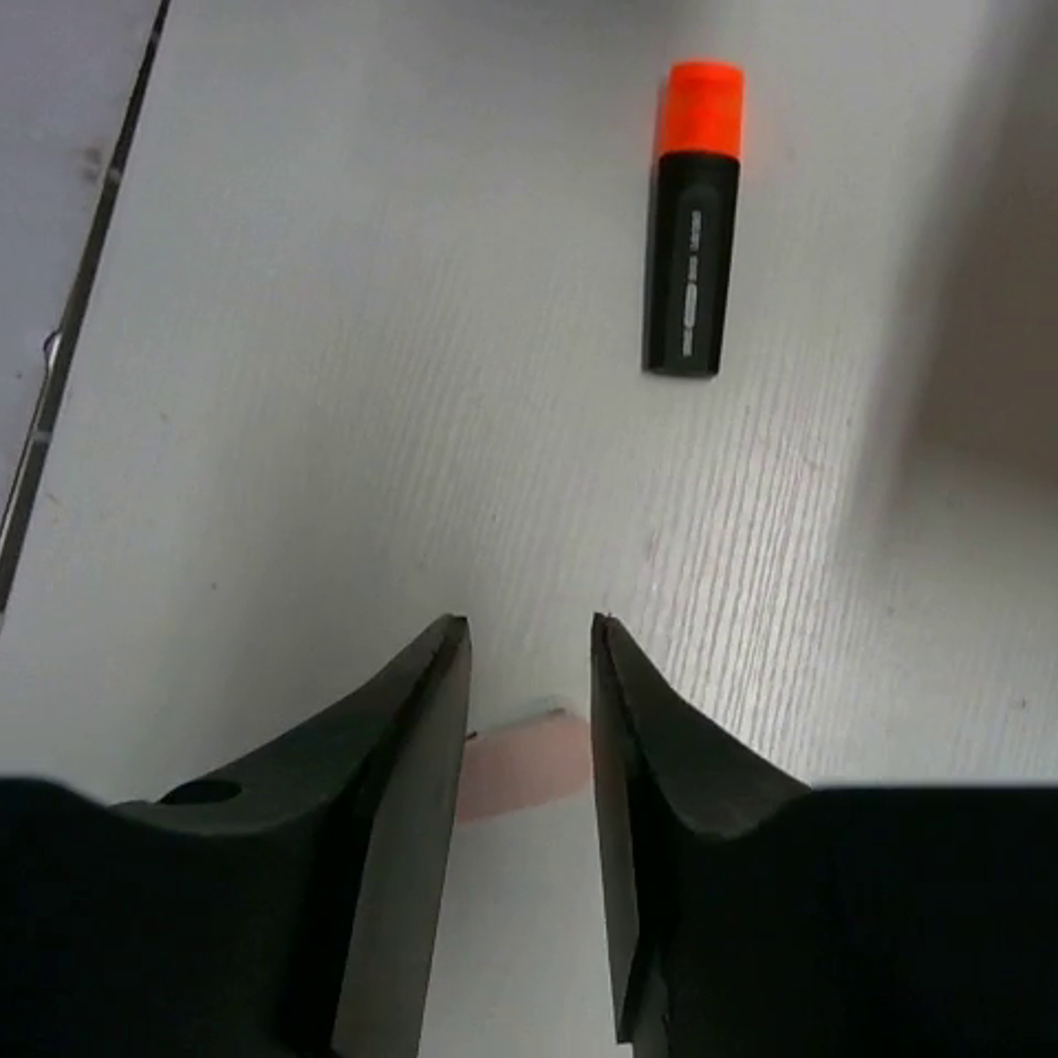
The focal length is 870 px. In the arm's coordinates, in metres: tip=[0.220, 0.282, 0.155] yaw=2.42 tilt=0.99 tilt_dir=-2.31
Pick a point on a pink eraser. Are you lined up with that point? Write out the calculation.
Pink eraser: pixel (521, 761)
Where the gripper would land if lowered straight down: (538, 635)
Error right in the picture ≈ -0.004 m
Error up in the picture ≈ -0.037 m
Picture right, in the arm's axes = (cos(yaw), sin(yaw)) = (cos(2.42), sin(2.42)) = (-0.751, 0.661)
Picture up, in the arm's axes = (-sin(yaw), cos(yaw)) = (-0.661, -0.751)
Move = error right * picture right + error up * picture up = -0.004 * (-0.751, 0.661) + (-0.037) * (-0.661, -0.751) = (0.027, 0.025) m
New position = tip + move = (0.220, 0.282) + (0.027, 0.025) = (0.247, 0.307) m
Distance to move = sqrt(0.027^2 + 0.025^2) = 0.037 m
Lined up (within 0.02 m)? 0.037 >= 0.02, so no
